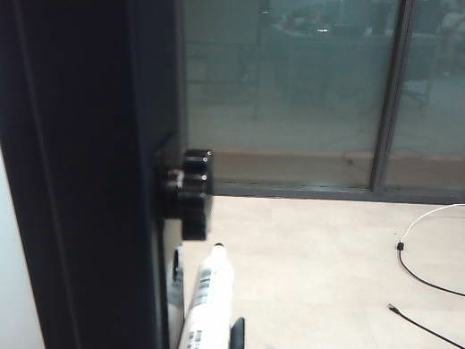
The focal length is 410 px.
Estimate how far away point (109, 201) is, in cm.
8.0
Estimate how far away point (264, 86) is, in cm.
198.7
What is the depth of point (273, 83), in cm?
197.9
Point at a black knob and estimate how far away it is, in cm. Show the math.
Location: (190, 183)
Opposite edges: (189, 149), (189, 239)
Size in the image = 239 - 149 = 90 px
Physical size: about 2.1 cm
Depth = focal length * physical size / size in the image = 410 * 2.1 / 90 = 9.6 cm
